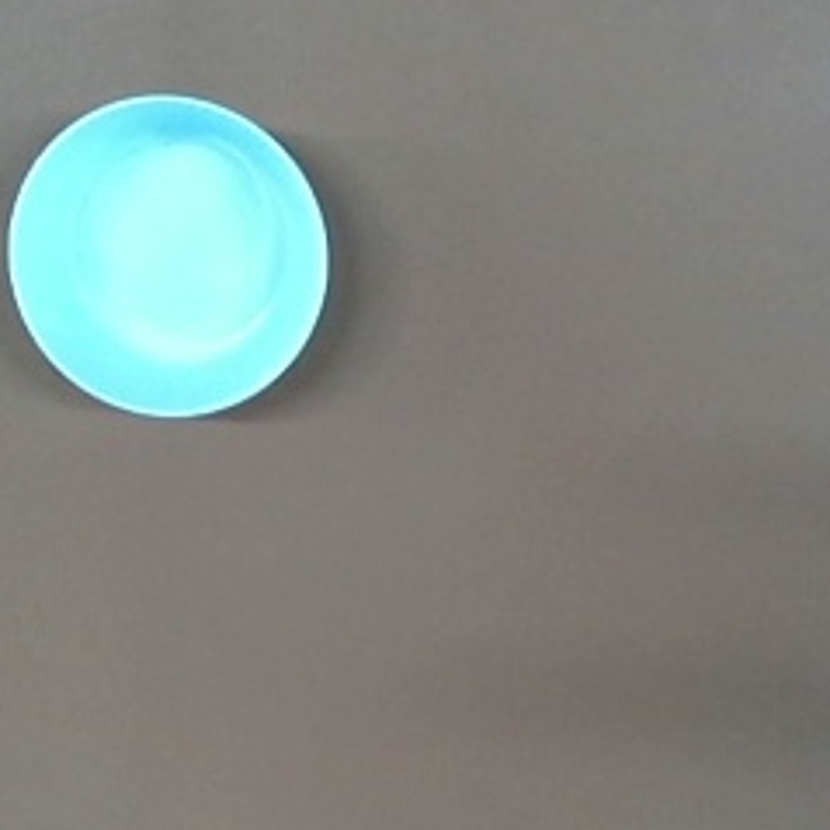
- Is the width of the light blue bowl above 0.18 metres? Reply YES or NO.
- NO
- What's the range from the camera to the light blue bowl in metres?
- 0.544 metres
